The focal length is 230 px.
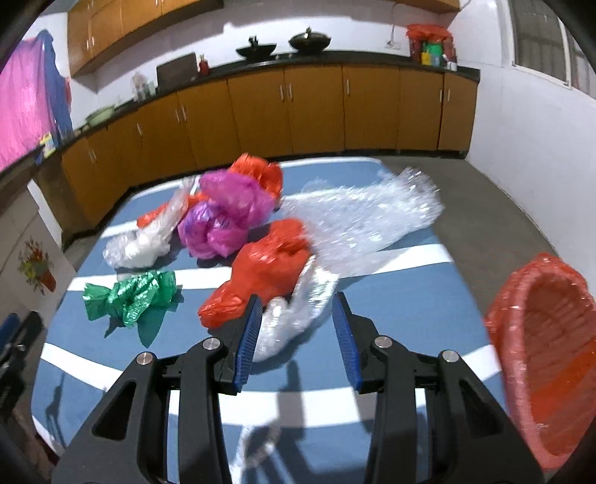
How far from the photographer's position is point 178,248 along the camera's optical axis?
0.27 metres

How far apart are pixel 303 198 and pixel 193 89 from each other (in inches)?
57.89

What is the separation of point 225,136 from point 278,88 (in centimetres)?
49.3

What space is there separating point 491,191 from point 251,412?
1812 mm

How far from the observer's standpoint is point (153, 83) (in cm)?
139.0

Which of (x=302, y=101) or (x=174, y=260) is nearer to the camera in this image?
(x=174, y=260)

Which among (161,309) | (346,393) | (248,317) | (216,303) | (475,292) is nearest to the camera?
(248,317)

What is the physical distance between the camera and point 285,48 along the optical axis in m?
1.36

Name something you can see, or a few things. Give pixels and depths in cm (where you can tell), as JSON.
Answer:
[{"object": "magenta plastic bag", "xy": [227, 220], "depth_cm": 23.6}, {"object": "crumpled clear plastic wrapper", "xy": [294, 317]}, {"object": "crumpled red plastic bag", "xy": [266, 270], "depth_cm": 17.3}, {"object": "red woven plastic basket", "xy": [548, 335]}, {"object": "whitish clear bag", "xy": [143, 242]}]

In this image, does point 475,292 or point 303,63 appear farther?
point 303,63

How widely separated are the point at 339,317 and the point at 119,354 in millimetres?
218

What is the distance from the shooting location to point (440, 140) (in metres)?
1.44

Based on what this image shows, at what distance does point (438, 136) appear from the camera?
1.42 meters

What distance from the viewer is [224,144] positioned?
1.48 m

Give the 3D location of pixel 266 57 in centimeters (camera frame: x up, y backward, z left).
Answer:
(135.4, -127.1, 22.7)

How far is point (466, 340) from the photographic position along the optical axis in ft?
0.46

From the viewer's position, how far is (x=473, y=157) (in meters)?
1.43

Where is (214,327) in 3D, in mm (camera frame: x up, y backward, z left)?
(-71, -173, 69)
